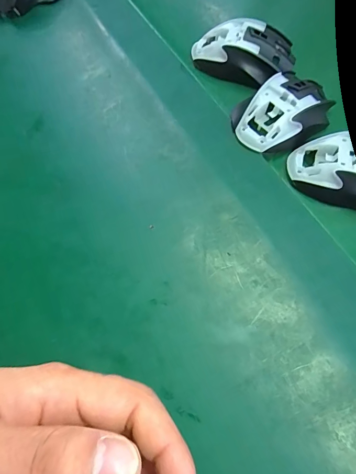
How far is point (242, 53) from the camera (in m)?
0.368
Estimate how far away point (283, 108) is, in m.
0.326
